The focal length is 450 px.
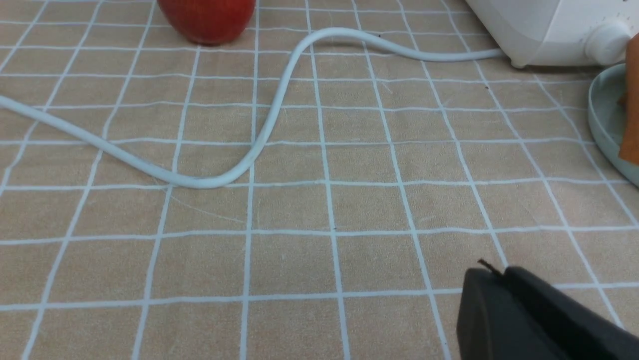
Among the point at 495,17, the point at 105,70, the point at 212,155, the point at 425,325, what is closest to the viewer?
the point at 425,325

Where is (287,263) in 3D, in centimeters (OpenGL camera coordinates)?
(-1.9, -4.1, -24.1)

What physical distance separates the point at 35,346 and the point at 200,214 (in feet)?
0.322

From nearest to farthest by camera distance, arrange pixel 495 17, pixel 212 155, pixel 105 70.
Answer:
pixel 212 155
pixel 105 70
pixel 495 17

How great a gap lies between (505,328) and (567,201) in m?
0.243

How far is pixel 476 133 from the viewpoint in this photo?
332mm

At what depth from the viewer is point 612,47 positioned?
35.2 centimetres

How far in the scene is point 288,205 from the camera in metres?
0.268

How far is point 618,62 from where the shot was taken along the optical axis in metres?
0.366

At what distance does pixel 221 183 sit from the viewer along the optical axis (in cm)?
27.3

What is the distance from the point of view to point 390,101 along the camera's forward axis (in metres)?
0.349

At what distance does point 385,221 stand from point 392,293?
0.048 m

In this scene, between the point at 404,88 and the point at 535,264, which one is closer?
the point at 535,264

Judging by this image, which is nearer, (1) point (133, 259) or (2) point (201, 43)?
(1) point (133, 259)

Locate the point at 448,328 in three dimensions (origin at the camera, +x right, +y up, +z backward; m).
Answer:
(0.062, -0.070, -0.224)

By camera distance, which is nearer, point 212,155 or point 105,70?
point 212,155

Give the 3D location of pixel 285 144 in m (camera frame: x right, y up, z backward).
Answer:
(-0.025, 0.028, -0.305)

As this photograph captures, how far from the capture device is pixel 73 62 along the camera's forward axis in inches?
13.58

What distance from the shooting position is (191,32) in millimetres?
370

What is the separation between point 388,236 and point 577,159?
0.162 meters

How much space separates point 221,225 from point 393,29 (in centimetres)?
27.4

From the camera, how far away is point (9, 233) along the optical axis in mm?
238

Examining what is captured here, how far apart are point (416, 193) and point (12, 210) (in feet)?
0.764
